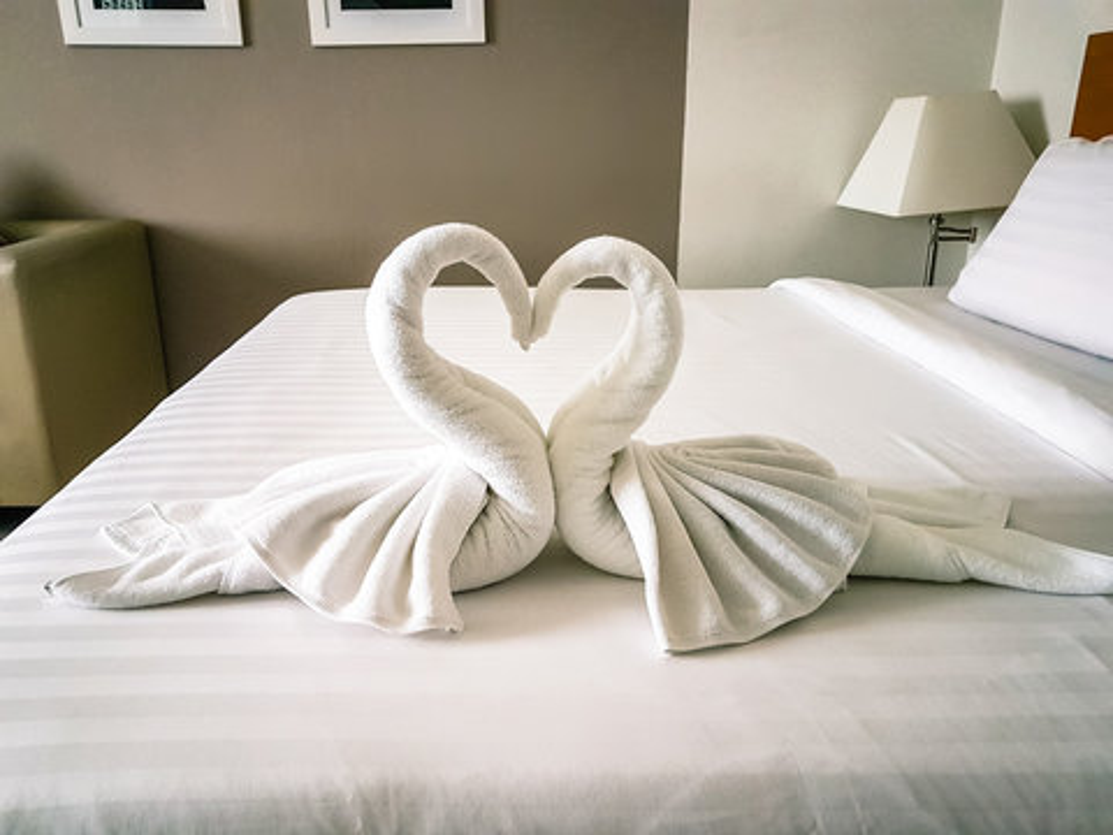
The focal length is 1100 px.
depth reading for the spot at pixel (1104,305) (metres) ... 1.40
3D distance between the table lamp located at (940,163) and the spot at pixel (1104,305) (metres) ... 0.65
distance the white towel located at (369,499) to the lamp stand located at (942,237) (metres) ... 1.52
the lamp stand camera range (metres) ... 2.16
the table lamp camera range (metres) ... 1.98
